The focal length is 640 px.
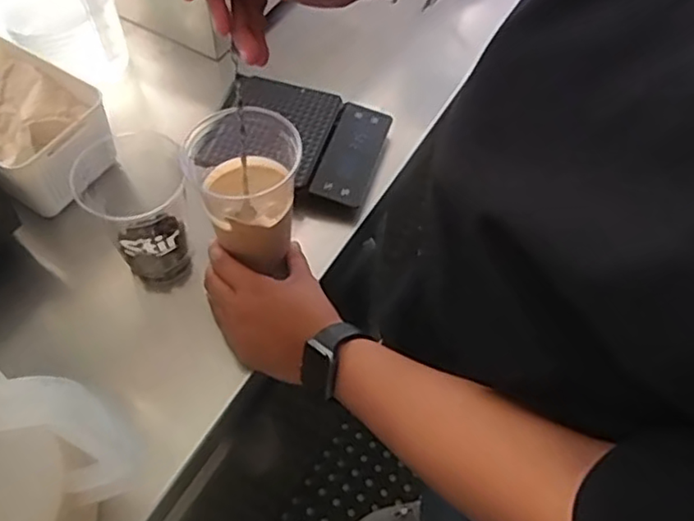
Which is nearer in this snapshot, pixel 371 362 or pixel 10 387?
pixel 10 387

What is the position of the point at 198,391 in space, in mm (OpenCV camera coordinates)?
(-271, 239, 1151)

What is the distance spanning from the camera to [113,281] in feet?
3.408

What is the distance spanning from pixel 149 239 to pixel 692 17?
0.422 m

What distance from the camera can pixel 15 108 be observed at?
63.2 centimetres

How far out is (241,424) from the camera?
1.162m

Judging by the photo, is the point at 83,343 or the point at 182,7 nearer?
the point at 182,7

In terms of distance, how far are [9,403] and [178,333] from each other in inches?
33.39

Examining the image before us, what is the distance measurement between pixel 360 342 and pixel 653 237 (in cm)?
30.0

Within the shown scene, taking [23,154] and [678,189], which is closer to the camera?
[678,189]

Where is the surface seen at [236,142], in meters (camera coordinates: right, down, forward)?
(-0.099, -0.105, 0.563)

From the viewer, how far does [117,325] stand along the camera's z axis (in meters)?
1.060

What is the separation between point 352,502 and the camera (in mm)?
1319

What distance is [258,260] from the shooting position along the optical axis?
585 millimetres

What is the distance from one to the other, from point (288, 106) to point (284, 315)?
0.263 metres

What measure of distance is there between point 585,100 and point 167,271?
417mm

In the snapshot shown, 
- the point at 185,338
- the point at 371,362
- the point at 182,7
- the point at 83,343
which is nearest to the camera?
the point at 371,362

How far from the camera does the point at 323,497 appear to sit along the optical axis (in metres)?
1.325

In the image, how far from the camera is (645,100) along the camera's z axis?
0.828 feet

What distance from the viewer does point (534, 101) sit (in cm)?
32.6

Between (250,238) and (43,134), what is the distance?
0.724ft

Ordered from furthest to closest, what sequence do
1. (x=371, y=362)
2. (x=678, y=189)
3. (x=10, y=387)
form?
(x=371, y=362), (x=10, y=387), (x=678, y=189)

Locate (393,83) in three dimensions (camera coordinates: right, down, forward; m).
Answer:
(0.079, -0.303, 1.099)
